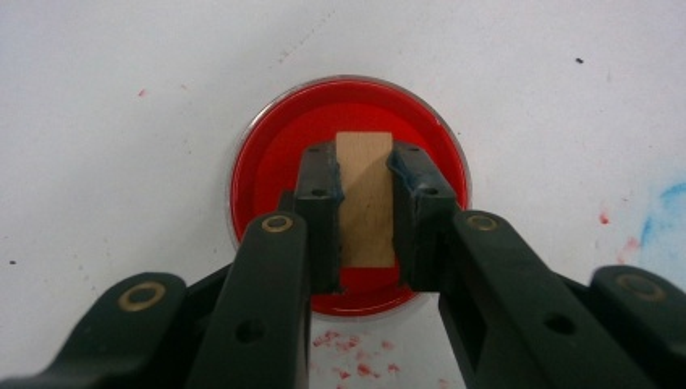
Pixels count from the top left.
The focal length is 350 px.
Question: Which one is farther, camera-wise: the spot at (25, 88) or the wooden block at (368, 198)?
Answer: the spot at (25, 88)

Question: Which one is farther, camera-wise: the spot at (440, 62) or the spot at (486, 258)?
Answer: the spot at (440, 62)

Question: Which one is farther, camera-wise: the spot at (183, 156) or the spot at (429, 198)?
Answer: the spot at (183, 156)

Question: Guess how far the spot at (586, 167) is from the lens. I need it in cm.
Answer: 12.8 cm

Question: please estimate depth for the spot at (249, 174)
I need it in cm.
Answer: 11.4 cm

